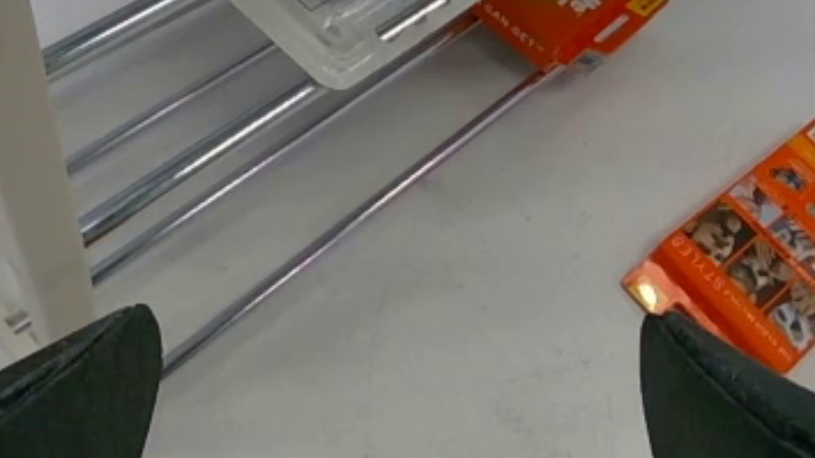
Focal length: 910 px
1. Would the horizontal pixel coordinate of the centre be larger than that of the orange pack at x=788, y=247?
No.
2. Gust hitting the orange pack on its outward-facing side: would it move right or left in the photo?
Left.
